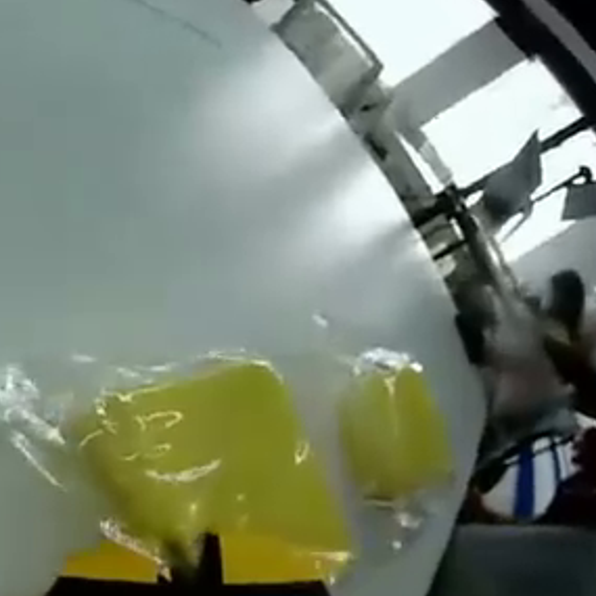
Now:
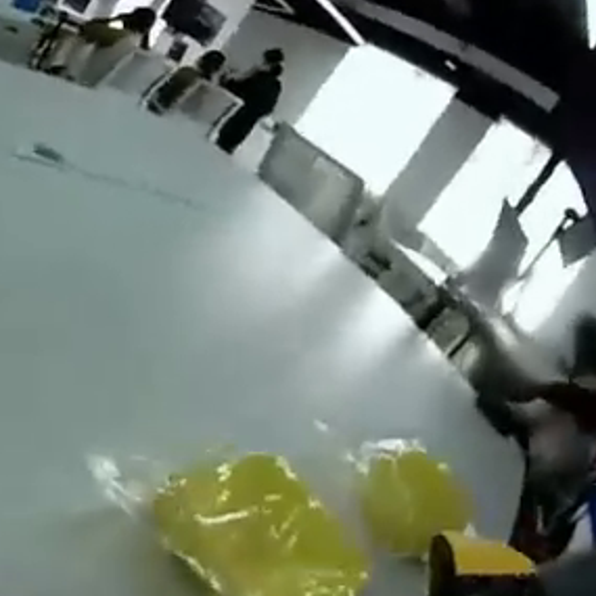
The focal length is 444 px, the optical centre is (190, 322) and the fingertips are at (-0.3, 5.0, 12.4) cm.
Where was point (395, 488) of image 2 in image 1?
[388, 415]
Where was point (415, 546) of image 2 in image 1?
[395, 493]
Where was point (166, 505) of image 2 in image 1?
[97, 436]
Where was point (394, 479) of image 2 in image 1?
[389, 404]
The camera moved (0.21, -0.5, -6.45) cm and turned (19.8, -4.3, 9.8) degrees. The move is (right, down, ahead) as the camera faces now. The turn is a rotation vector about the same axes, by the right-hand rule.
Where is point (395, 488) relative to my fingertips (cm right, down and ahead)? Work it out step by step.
Same point in image 1: (388, 415)
Lens distortion: too large to triangulate
Depth ≈ 25.1 cm
Right of the camera ≈ 13.3 cm
Down from the camera ≈ 10.7 cm
Offset = (right, down, depth) - fingertips = (13.3, 10.7, 25.1) - (-0.3, 5.0, 12.4) = (13.6, 5.7, 12.7) cm
Would the fingertips close on that exact spot? no
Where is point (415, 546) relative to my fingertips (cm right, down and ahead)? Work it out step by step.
Same point in image 1: (395, 493)
Lens distortion: too large to triangulate
Depth ≈ 24.5 cm
Right of the camera ≈ 15.3 cm
Down from the camera ≈ 15.2 cm
Offset = (right, down, depth) - fingertips = (15.3, 15.2, 24.5) - (-0.3, 5.0, 12.4) = (15.6, 10.2, 12.1) cm
Would the fingertips close on that exact spot? no
